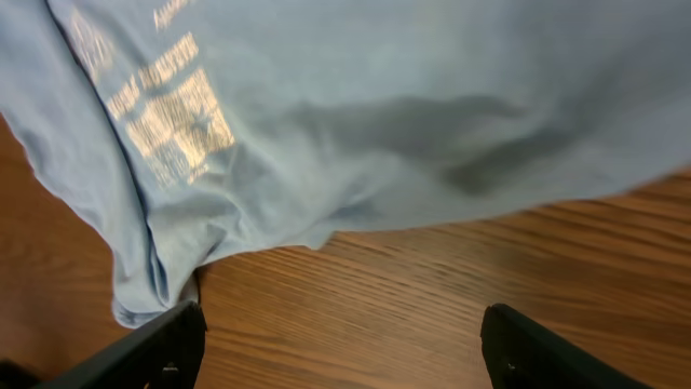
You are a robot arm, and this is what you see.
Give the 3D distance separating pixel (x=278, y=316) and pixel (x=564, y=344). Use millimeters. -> I'd say 212 mm.
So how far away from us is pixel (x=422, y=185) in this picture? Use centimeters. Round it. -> Maybe 18 cm.
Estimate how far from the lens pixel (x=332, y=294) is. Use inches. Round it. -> 9 in.
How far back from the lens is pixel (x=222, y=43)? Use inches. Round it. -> That's 8 in.
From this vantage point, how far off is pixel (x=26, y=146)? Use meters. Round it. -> Maybe 0.28 m.
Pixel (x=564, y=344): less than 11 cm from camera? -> Yes.
